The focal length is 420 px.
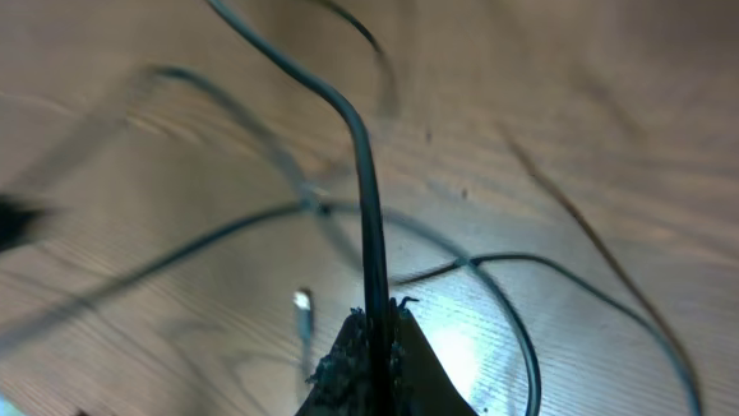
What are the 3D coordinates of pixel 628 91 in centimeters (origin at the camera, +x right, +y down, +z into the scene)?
(17.0, -7.6, 26.8)

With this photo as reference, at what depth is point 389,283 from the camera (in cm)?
34.8

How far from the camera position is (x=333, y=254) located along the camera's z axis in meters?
0.37

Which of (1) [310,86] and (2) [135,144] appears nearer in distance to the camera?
(1) [310,86]

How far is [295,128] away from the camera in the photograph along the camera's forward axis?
0.38 metres

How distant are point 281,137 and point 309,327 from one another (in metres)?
0.18

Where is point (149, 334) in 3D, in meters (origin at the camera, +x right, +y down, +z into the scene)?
(-0.255, 0.147, 0.480)

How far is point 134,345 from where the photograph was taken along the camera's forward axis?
49.4 centimetres

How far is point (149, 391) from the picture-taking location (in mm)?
486

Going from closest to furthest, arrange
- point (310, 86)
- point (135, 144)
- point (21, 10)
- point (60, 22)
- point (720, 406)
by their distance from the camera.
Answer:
point (720, 406) → point (310, 86) → point (135, 144) → point (60, 22) → point (21, 10)

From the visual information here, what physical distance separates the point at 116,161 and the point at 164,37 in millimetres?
158

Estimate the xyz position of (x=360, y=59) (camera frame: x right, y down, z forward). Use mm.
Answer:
(-7, -126, 348)

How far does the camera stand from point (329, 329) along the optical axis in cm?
37.5

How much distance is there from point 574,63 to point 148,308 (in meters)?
0.49

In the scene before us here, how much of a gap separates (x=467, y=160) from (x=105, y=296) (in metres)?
0.47

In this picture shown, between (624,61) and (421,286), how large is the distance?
0.21 m

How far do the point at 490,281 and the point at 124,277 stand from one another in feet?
1.40

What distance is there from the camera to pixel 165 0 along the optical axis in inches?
17.41

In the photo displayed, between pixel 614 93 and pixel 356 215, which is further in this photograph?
pixel 356 215

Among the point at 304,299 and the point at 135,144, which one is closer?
the point at 304,299

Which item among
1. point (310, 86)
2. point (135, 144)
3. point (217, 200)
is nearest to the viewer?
point (310, 86)

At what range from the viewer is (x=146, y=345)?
0.48 meters

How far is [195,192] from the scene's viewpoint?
1.431 feet
